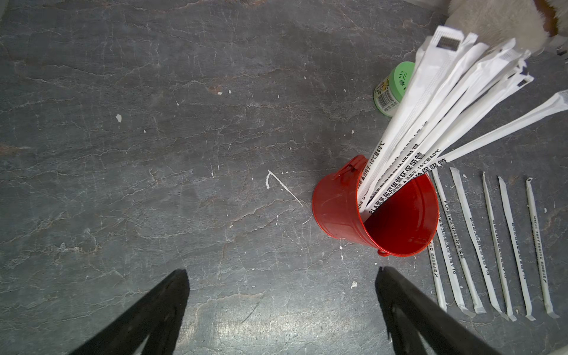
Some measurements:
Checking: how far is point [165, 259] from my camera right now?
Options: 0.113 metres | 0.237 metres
0.237 metres

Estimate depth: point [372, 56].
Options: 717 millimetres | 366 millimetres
366 millimetres

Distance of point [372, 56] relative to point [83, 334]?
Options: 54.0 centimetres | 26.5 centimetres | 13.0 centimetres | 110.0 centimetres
54.0 centimetres

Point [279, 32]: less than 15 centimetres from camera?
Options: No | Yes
No

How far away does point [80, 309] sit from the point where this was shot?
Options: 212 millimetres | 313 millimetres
212 millimetres

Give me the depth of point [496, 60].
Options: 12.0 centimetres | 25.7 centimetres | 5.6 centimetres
12.0 centimetres

